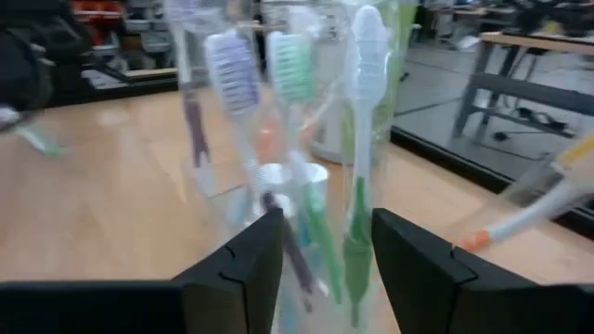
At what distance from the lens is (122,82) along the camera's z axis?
21.71 inches

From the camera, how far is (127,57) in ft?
6.429

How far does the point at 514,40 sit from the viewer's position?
6.970 feet

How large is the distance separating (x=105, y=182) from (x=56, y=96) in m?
0.286

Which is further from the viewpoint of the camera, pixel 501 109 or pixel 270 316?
pixel 501 109

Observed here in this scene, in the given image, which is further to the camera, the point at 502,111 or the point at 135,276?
the point at 502,111

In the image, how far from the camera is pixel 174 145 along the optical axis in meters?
0.406

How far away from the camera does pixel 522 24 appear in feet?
7.712

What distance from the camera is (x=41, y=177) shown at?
324 mm

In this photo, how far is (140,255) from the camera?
242 mm

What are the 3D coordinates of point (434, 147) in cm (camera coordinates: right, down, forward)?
(18.4, -2.8, 40.3)

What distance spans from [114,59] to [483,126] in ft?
9.808

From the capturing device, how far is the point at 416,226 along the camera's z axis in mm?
88

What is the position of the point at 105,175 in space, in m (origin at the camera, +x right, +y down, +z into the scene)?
(-0.217, 0.008, 0.335)

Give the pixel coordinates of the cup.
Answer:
(320, 187)

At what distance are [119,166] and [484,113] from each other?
301.1 centimetres

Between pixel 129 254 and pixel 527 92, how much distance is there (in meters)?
2.772

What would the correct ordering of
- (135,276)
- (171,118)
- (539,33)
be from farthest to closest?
(539,33), (171,118), (135,276)
